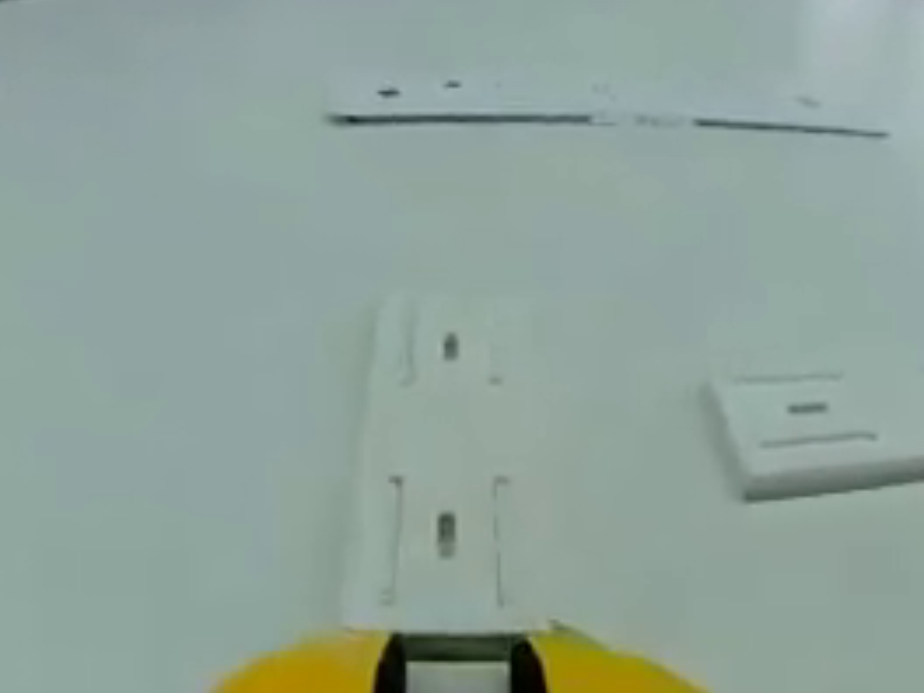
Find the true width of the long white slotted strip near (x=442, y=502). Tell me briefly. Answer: Best guess: 41mm.
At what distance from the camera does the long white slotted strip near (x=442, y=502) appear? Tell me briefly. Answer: Approximately 163mm.
